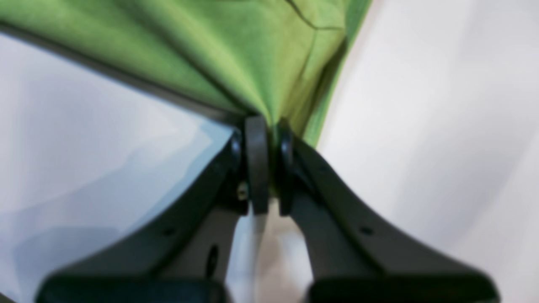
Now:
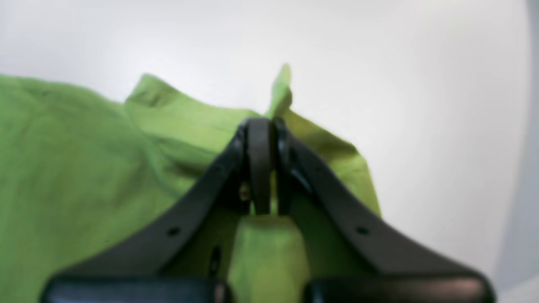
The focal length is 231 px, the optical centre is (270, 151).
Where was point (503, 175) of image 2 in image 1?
out of view
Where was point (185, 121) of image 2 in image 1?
out of view
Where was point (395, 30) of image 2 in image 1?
out of view
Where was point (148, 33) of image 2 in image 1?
out of view
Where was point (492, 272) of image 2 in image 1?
out of view
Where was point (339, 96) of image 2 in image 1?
out of view
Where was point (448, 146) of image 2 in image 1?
out of view
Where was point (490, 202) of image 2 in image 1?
out of view
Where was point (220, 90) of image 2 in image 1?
out of view
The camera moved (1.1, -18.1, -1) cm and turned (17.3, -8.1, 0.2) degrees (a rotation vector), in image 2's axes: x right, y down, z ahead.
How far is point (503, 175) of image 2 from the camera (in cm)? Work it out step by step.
In image 1: out of view, so can't triangulate
Depth by eye ≈ 16.6 cm
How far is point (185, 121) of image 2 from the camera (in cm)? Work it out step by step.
In image 1: out of view, so can't triangulate
Depth by eye ≈ 15.4 cm
